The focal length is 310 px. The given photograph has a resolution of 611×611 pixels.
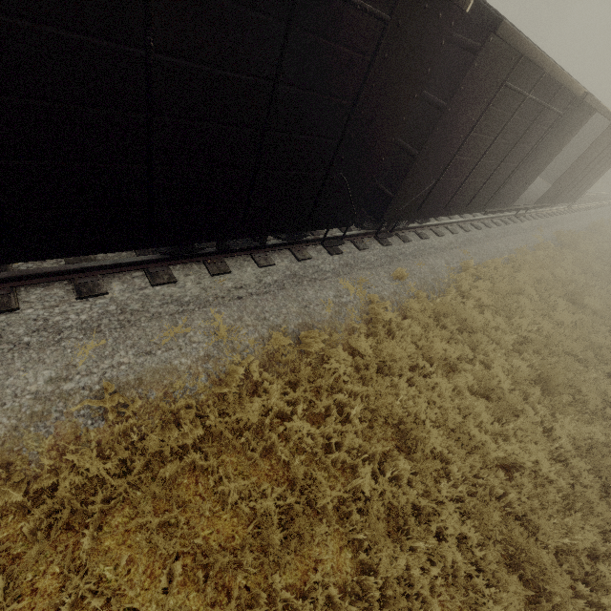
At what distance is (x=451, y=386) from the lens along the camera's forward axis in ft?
20.2

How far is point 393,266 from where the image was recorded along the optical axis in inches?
337

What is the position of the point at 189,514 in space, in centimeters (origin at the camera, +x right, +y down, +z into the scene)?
(-144, 260, 380)

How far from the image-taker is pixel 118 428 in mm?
3938

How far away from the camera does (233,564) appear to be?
12.0 ft

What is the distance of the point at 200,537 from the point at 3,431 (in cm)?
251

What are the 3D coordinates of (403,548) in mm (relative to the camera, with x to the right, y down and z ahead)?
(1343, 3333, 4191)

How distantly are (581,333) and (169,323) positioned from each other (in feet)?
37.9

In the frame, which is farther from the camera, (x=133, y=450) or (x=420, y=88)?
(x=420, y=88)

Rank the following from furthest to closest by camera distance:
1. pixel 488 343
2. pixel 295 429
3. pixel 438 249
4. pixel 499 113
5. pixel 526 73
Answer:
1. pixel 438 249
2. pixel 488 343
3. pixel 499 113
4. pixel 526 73
5. pixel 295 429

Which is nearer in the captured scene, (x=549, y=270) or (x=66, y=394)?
(x=66, y=394)

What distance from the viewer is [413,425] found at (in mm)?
5254

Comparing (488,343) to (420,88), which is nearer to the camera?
(420,88)

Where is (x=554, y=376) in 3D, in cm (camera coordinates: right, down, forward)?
(601, 172, 738)

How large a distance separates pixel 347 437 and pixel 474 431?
2.41m

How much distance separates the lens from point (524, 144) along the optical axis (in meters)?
8.30

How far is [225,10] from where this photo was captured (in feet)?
8.97

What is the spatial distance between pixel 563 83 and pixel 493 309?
5.78 meters

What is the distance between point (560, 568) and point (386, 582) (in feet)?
9.16

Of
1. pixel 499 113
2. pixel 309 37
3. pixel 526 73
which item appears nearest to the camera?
pixel 309 37

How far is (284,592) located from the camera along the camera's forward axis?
12.0ft

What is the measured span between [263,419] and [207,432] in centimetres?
89
